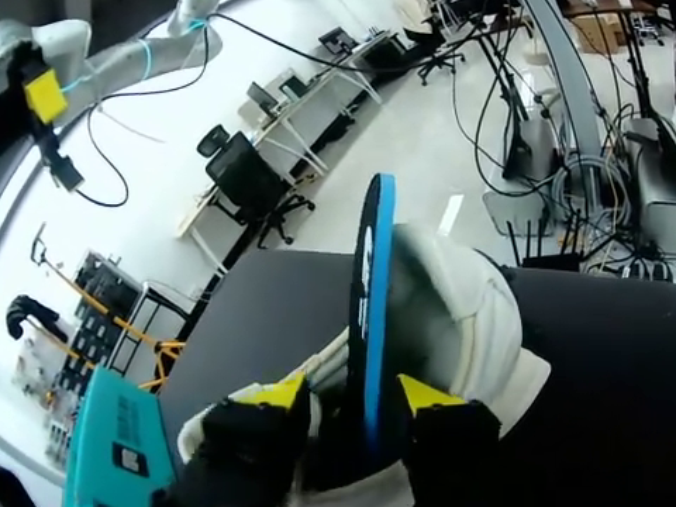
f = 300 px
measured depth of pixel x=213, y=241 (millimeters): 3041
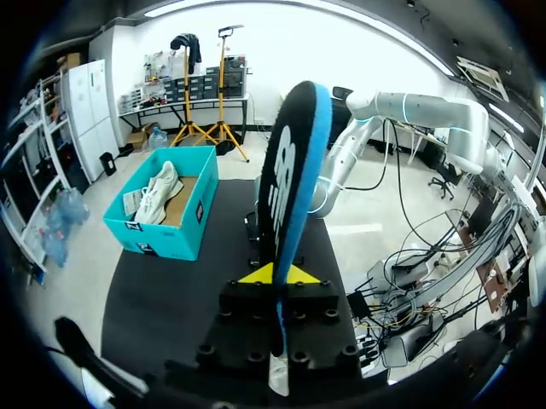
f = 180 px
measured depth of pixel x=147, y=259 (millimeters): 428
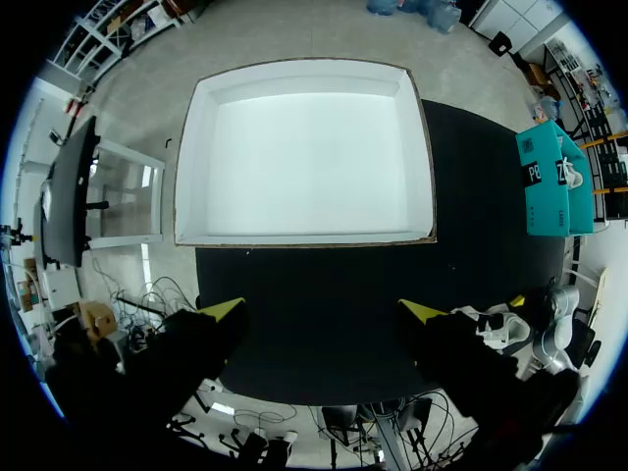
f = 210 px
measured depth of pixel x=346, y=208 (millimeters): 349
